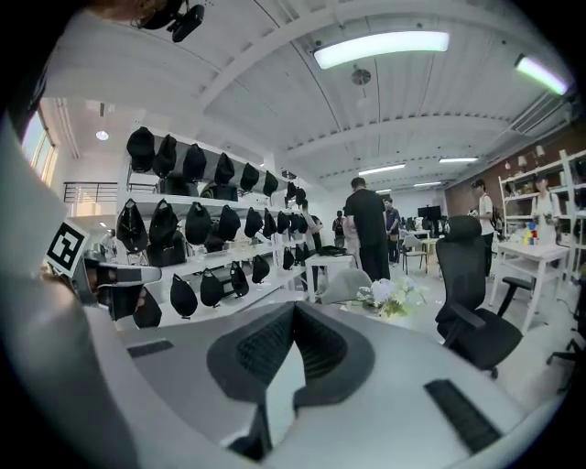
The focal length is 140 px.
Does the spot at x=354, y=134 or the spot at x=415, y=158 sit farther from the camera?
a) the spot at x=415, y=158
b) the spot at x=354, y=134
a
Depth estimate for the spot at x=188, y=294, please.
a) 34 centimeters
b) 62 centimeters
b
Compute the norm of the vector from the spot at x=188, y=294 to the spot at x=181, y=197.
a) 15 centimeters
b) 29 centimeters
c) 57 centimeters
c
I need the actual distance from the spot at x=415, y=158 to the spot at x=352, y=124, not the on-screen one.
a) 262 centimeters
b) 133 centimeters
a
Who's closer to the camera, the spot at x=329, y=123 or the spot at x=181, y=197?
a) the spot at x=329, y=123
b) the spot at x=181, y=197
b
